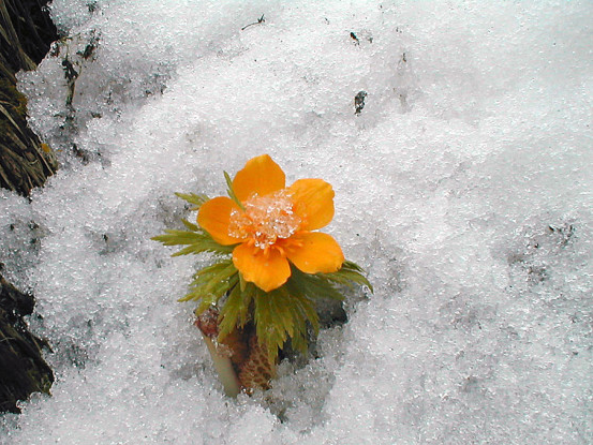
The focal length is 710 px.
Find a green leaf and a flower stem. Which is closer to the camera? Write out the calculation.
Green leaf: at (211, 284), depth ≈ 18.0 cm
Flower stem: at (217, 354), depth ≈ 20.7 cm
Comparison: 18.0 < 20.7
Answer: green leaf
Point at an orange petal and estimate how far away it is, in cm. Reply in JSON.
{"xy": [262, 266], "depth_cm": 17.1}
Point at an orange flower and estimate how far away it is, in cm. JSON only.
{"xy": [273, 224], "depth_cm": 17.2}
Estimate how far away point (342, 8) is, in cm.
25.8
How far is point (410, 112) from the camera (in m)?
0.243
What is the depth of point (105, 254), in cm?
22.8
